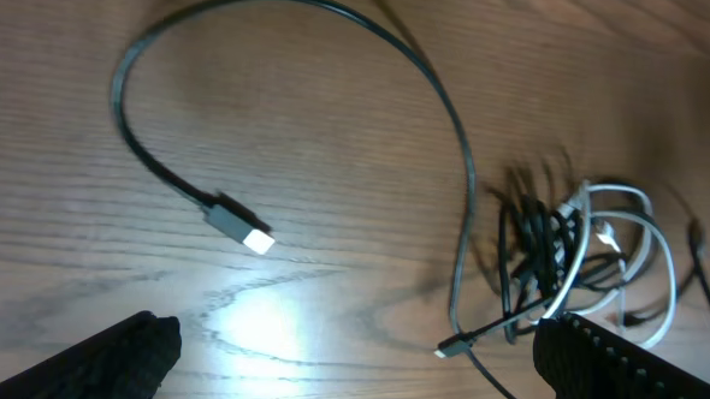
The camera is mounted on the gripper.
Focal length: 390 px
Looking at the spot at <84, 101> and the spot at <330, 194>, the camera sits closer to the spot at <84, 101>.
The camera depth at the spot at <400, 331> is 29 centimetres.
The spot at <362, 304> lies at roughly 27 centimetres from the camera.
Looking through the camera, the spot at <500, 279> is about 30 centimetres away.
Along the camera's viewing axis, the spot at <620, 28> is 27 centimetres out.
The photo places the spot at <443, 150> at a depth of 26 centimetres.
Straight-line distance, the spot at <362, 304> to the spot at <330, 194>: 8 centimetres.
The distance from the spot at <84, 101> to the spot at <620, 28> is 34 centimetres.
